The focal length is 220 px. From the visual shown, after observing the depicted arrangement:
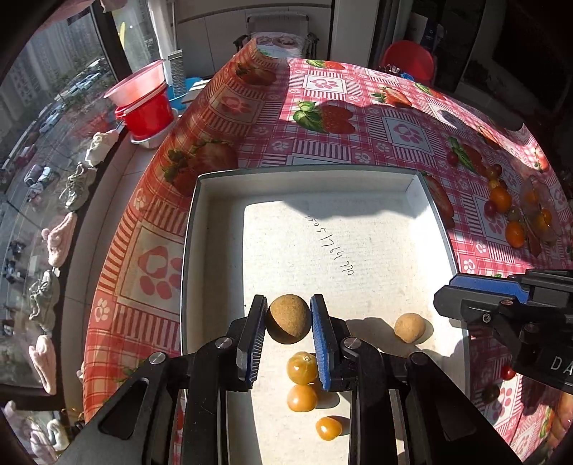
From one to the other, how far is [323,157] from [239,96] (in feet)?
0.57

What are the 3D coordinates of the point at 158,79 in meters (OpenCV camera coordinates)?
(-0.675, -0.849, 0.754)

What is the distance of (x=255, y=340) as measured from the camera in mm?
82

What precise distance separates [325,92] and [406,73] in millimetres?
1105

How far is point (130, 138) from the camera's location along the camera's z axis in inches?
37.68

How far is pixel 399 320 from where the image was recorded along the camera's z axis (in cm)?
14.8

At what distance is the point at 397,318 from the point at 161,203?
229mm

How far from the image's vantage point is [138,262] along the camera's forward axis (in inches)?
5.99

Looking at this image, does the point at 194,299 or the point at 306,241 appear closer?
the point at 194,299

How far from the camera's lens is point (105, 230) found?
2.667 ft

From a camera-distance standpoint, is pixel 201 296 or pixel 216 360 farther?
pixel 201 296

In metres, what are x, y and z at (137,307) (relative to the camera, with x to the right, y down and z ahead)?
(-0.123, 0.052, 0.144)

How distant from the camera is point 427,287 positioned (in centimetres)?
17.0

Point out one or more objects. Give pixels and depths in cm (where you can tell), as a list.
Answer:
- brown fruit [288,318]: 10.5 cm
- white tray [432,212]: 16.6 cm
- big window [47,107]

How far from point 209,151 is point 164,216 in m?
0.10

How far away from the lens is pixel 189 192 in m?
0.20

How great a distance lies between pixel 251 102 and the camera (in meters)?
0.28

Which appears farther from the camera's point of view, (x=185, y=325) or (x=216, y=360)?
(x=185, y=325)
